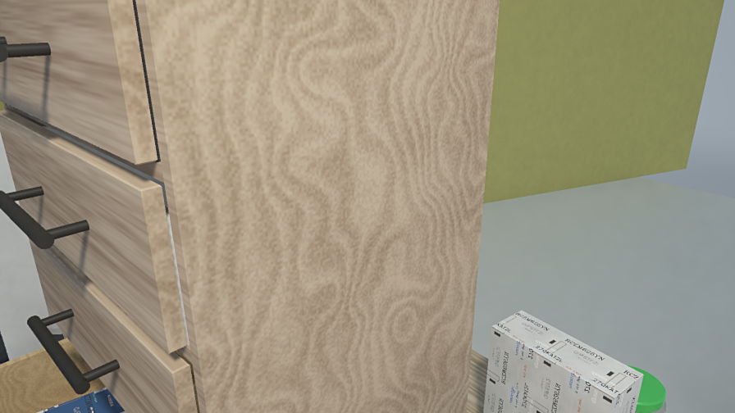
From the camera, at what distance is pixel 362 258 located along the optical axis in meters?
0.409

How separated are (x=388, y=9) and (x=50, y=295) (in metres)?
0.458

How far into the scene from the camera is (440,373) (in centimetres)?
54.9

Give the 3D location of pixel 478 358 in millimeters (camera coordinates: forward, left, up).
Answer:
(913, -196, -268)

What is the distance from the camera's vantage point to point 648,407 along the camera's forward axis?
23.82 inches

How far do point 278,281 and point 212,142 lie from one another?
11.0 cm

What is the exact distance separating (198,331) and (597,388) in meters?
0.426

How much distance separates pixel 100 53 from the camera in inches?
10.70

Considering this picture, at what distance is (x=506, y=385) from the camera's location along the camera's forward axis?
0.648 m

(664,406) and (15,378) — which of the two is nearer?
(15,378)

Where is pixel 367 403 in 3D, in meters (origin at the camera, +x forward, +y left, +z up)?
(0.464, 0.000, -0.177)

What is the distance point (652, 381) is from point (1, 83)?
76.7 centimetres

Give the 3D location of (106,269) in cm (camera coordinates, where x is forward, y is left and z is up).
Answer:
(37.1, 18.7, -4.5)

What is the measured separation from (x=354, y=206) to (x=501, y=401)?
41.3 cm

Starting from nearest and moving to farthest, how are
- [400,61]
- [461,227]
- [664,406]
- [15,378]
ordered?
[400,61] → [461,227] → [15,378] → [664,406]

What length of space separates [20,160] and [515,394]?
59.3cm

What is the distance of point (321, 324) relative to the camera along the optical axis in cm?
39.3

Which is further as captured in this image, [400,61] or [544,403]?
[544,403]

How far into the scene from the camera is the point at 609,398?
53.2 centimetres

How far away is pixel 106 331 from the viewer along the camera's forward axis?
41.9cm

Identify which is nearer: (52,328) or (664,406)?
(664,406)

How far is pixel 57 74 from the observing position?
0.332 meters

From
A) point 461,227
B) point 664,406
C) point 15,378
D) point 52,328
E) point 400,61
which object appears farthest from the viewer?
point 52,328
